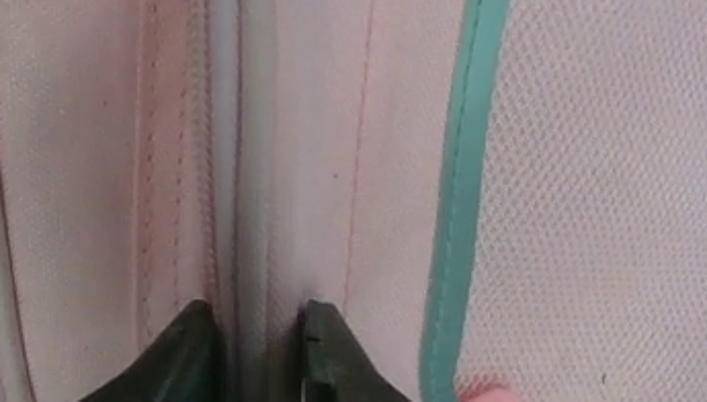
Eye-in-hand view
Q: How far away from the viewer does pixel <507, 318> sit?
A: 168 millimeters
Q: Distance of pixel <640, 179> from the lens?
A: 171 millimeters
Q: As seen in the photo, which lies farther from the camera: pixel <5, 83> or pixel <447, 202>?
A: pixel <447, 202>
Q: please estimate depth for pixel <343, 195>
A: 143 millimeters
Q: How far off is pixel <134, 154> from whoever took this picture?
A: 135 millimeters
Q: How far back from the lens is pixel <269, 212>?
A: 130 millimeters
